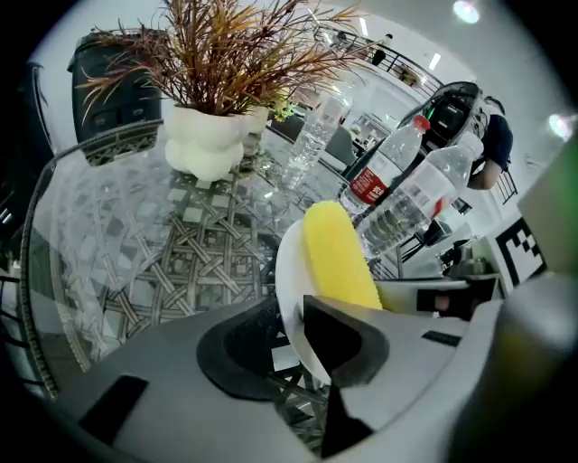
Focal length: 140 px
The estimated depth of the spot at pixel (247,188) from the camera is 19.5 cm.
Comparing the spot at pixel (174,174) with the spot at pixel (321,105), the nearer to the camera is the spot at pixel (174,174).
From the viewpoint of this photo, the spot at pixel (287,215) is 19.7 cm away.
